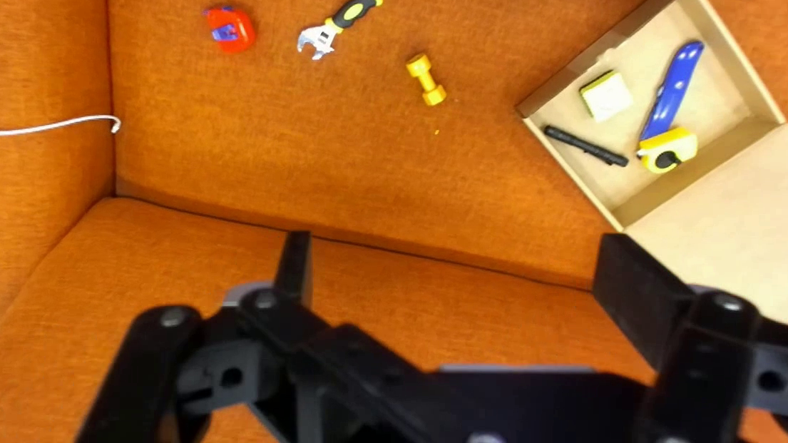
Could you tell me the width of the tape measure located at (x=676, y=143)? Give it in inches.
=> My estimate is 2.0 inches.
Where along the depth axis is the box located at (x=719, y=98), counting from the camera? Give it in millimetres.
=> Depth: 726 millimetres.
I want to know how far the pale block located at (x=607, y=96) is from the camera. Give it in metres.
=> It's 0.710 metres away.
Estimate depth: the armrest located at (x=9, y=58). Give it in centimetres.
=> The armrest located at (x=9, y=58) sits about 67.7 centimetres away.
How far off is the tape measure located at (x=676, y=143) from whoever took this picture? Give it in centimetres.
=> 71.8 centimetres, roughly.
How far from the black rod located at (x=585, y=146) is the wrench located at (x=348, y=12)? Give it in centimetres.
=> roughly 38.3 centimetres
